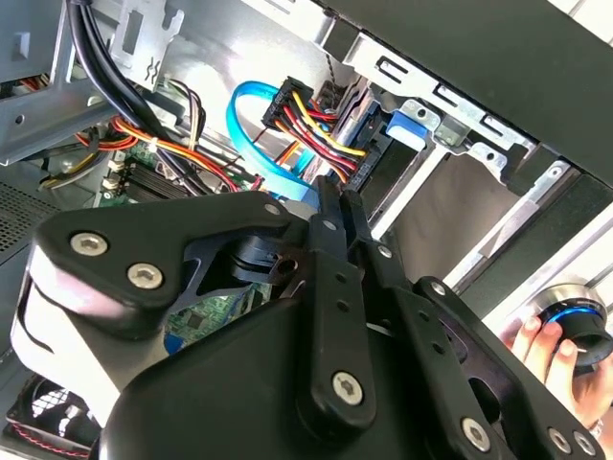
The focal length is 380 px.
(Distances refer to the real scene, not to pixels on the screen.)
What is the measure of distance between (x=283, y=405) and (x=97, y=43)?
19.4 centimetres

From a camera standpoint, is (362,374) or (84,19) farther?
(84,19)

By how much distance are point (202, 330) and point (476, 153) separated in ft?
1.185

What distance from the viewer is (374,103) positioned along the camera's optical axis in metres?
0.165

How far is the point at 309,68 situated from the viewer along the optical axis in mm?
296

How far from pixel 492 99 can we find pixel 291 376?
0.121 meters

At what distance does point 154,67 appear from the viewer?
251mm

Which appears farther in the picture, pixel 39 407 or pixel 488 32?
pixel 39 407

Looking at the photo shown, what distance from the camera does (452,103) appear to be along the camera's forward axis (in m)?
0.141

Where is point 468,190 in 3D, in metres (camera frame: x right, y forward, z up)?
(0.106, 0.246, 0.024)

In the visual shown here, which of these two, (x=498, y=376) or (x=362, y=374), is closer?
(x=362, y=374)

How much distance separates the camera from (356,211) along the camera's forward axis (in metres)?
0.145

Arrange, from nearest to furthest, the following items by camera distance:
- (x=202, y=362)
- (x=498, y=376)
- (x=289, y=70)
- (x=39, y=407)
(x=202, y=362) → (x=498, y=376) → (x=289, y=70) → (x=39, y=407)

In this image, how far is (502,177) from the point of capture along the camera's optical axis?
16.2 centimetres

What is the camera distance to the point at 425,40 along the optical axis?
12.8cm

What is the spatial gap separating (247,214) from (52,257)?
0.049m

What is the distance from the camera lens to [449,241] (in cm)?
24.1

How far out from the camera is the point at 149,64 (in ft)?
0.820

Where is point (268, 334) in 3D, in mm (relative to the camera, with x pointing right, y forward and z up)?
(-8, 78, -22)

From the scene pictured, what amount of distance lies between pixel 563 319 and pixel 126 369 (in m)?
0.409

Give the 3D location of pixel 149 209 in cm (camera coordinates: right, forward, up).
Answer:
(-3.6, 8.6, 0.4)

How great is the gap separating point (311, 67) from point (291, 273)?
0.233 meters

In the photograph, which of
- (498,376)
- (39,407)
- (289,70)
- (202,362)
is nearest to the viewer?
(202,362)
